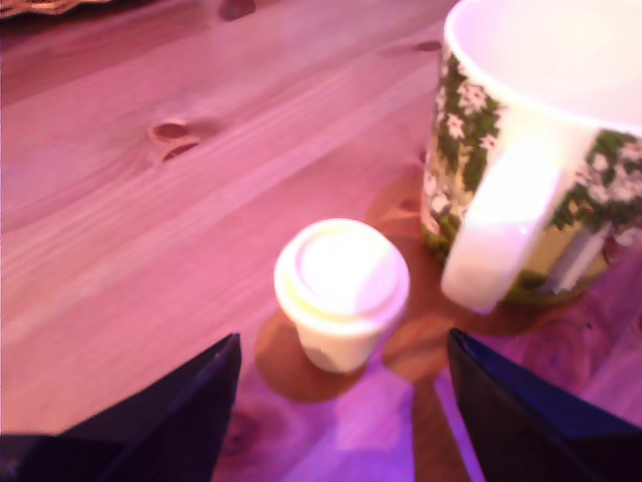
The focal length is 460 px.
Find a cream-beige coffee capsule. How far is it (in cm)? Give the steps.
Position in the image: (341, 286)
Endpoints: (281, 252), (388, 328)
Apparent span = √((388 - 281)² + (328 - 252)²) = 131 px
Real span ≈ 3.5 cm
Distance from the camera = focal length · real span / apparent span = 460 · 3.5 / 131 = 12.3 cm
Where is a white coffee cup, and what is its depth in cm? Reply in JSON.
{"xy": [542, 151], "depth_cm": 11.0}
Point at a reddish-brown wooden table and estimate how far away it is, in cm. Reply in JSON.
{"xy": [150, 221], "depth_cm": 18.5}
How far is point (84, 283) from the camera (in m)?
0.17
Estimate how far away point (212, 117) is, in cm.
23.0
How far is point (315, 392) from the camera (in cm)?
14.2
